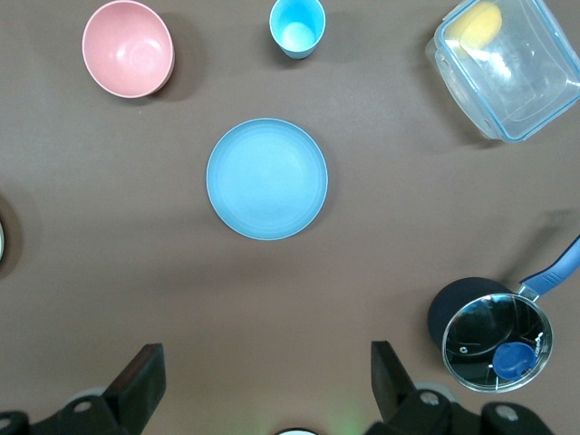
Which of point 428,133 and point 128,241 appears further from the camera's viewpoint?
point 128,241

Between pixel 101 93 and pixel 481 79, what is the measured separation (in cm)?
58.9

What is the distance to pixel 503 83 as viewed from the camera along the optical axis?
49.4 centimetres

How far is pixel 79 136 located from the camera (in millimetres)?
589

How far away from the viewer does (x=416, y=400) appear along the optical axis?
105 mm

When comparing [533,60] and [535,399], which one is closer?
[533,60]

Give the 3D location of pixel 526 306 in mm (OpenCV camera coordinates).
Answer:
(362, 135, 535)

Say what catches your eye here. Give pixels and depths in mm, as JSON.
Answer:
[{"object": "light blue plate", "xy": [266, 178], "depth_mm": 591}]

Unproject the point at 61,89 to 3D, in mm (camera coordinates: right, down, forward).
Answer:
(-384, -216, 577)

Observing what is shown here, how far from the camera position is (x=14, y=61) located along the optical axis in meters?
0.571

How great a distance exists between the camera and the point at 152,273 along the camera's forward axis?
62.5 cm

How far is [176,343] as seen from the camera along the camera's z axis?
0.647 m

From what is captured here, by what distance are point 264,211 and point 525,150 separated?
1.444 feet

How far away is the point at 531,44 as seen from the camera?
490 millimetres

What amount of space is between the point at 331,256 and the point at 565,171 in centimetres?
40.7

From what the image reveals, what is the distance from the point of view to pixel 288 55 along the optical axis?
0.553 m

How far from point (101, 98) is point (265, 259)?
38.5 centimetres

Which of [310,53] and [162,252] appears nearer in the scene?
[310,53]
